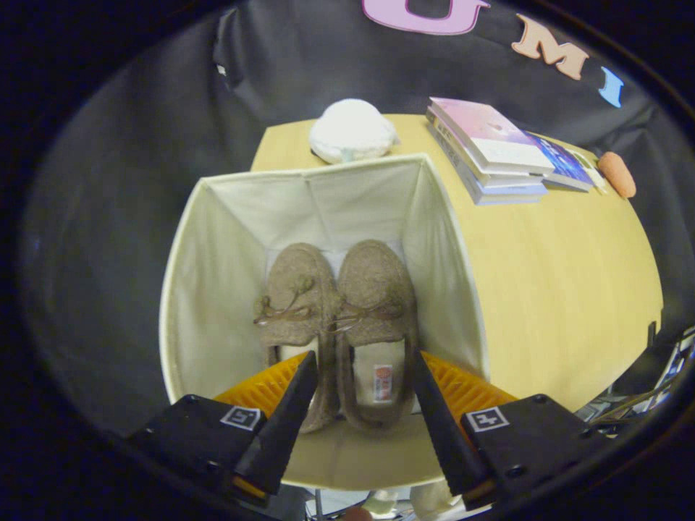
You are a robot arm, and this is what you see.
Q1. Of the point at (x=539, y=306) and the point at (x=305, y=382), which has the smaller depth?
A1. The point at (x=305, y=382).

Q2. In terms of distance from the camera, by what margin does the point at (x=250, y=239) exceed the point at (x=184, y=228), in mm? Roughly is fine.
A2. Approximately 104 mm.

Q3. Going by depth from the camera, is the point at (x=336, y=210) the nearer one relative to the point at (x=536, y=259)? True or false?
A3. True.

